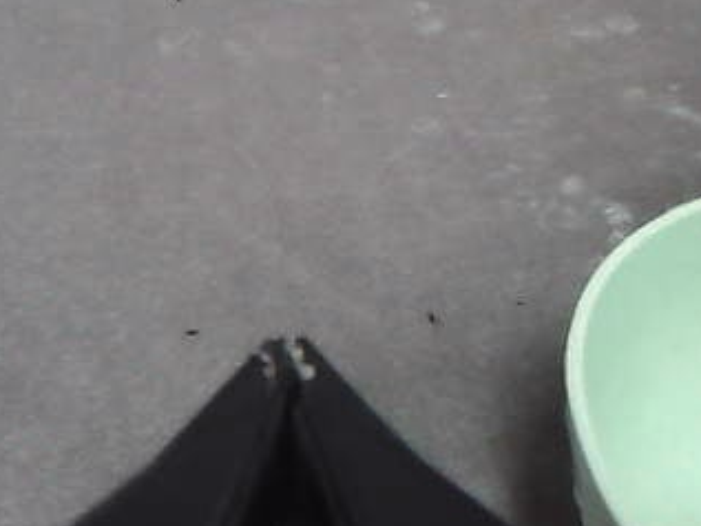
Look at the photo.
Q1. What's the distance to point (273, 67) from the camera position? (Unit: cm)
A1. 44.5 cm

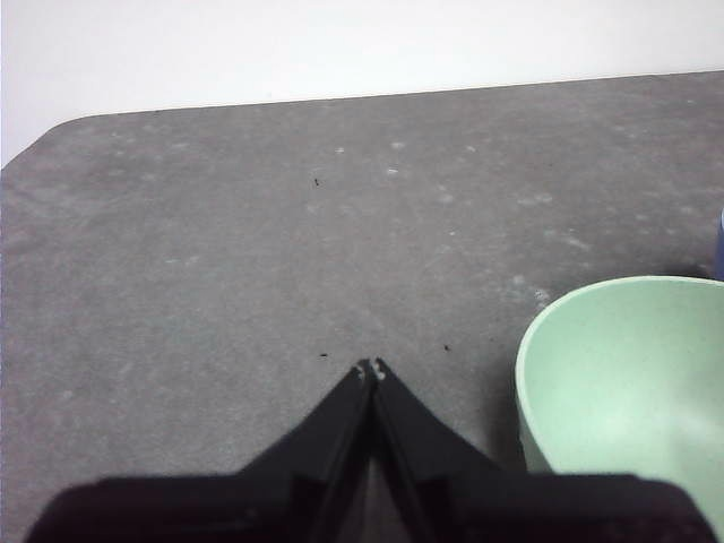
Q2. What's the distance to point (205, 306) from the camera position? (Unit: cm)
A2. 36.0 cm

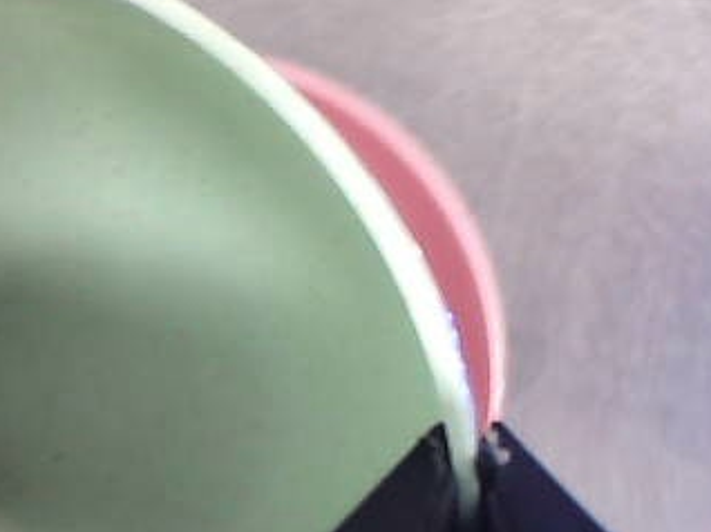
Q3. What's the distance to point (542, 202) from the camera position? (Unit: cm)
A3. 33.6 cm

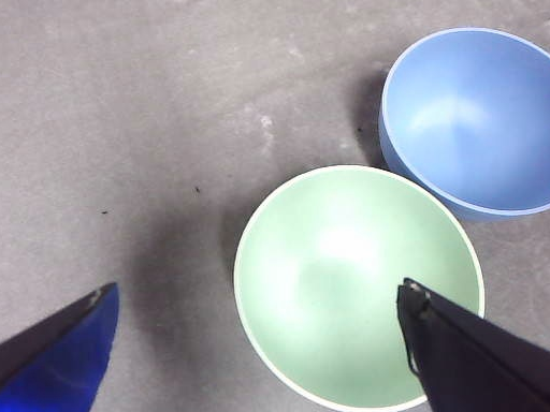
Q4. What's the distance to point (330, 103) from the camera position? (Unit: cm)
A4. 43.5 cm

